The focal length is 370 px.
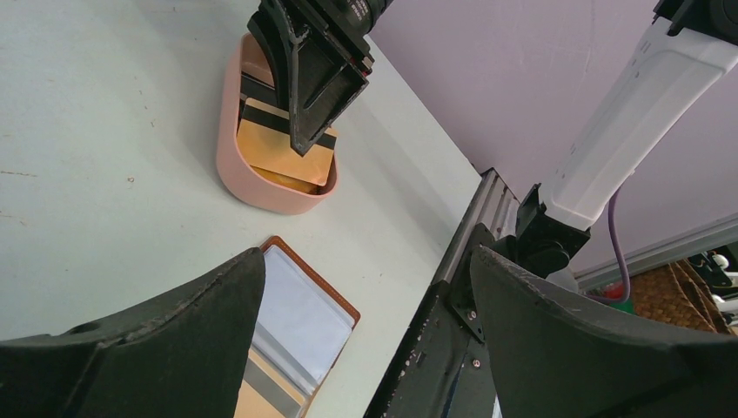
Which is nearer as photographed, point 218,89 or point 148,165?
point 148,165

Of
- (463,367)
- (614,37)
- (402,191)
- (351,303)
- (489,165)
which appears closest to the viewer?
(351,303)

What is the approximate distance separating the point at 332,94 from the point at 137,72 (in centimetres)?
16.4

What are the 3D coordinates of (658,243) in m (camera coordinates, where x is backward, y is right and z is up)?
(-0.689, 0.535, -0.061)

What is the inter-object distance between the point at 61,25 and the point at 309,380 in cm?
32.6

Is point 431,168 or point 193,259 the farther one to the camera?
point 431,168

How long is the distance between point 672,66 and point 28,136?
18.33 inches

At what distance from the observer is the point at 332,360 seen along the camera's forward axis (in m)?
0.29

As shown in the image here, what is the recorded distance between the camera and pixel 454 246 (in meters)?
0.51

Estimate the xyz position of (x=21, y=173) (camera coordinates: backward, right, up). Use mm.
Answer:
(-220, -208, 22)

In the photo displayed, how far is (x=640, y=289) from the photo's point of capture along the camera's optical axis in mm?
667

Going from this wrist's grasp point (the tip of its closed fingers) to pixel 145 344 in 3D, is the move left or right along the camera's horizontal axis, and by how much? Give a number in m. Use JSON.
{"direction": "left", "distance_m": 0.041}

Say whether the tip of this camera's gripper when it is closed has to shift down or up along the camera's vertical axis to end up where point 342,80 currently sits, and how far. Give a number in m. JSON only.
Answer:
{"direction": "up", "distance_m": 0.125}

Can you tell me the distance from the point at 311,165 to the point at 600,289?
71.7 centimetres

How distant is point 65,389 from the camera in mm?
55

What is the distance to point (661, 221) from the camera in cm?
67.2

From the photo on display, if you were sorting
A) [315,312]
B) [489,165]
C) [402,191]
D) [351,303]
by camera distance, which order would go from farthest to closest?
[489,165] > [402,191] > [351,303] > [315,312]

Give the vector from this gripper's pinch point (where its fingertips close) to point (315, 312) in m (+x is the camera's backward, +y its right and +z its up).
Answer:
(-0.148, -0.042, -0.063)

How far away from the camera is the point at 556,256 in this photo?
40.4 cm

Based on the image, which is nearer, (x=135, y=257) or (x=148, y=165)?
(x=135, y=257)

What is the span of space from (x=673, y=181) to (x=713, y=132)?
3.61 inches

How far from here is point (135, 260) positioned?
0.783 ft

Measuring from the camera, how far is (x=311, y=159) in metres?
0.34

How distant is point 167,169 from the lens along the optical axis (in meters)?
0.28

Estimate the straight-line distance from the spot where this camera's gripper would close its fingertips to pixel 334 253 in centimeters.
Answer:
21.2

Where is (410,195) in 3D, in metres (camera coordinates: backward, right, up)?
(-0.502, 0.053, 0.020)

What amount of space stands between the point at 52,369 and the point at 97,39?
1.127ft
